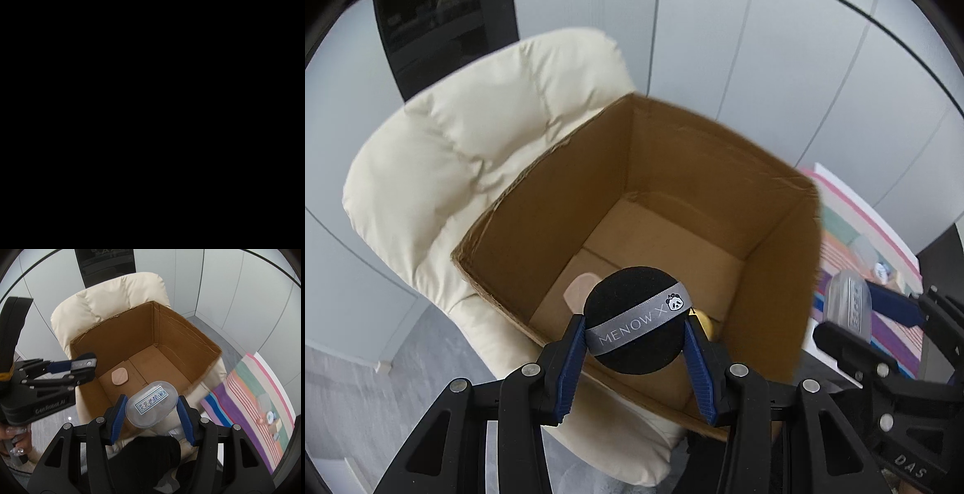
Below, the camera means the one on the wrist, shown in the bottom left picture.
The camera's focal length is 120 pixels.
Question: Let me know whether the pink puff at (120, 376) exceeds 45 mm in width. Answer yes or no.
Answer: yes

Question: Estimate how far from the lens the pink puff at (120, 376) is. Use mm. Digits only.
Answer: 412

